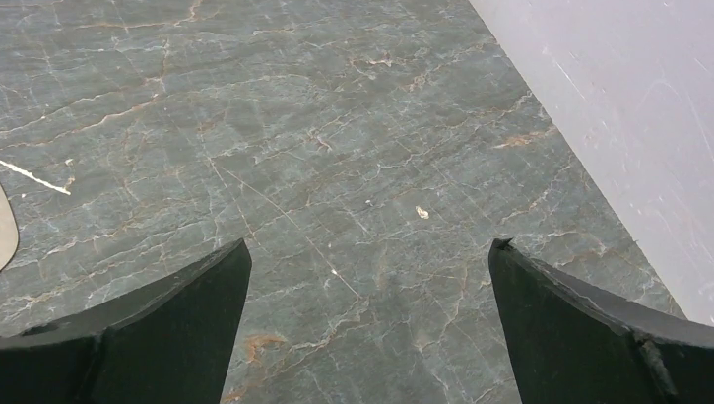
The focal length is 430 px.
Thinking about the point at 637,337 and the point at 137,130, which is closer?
the point at 637,337

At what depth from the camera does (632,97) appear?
0.319m

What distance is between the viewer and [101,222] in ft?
0.748

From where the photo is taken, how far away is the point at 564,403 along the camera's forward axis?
3.57 inches

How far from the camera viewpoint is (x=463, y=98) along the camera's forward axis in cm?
34.5

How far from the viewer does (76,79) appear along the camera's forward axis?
0.925ft

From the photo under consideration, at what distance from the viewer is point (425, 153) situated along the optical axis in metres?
0.300

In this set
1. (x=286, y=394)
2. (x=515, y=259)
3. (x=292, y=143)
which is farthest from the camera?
(x=292, y=143)

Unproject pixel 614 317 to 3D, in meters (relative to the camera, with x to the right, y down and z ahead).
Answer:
(0.049, 0.022, 0.079)

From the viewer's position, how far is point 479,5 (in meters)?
0.456

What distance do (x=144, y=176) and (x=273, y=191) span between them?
0.240 ft

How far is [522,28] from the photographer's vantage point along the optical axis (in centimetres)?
41.7

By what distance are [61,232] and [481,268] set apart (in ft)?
0.750

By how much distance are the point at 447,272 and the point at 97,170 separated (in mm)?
208

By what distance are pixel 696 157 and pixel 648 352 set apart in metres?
0.292

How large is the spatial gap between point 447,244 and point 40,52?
29.6cm

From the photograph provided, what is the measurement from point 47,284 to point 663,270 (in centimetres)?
36.7

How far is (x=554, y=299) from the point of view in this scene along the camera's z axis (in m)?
0.095

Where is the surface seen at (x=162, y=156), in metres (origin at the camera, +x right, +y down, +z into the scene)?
(-0.117, -0.028, 0.259)

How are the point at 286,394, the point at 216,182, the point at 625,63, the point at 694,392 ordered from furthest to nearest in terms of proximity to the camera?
1. the point at 625,63
2. the point at 216,182
3. the point at 286,394
4. the point at 694,392

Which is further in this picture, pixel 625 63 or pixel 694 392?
pixel 625 63

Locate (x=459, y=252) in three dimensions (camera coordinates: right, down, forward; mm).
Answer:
(63, 31, 257)

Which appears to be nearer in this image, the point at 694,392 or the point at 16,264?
the point at 694,392
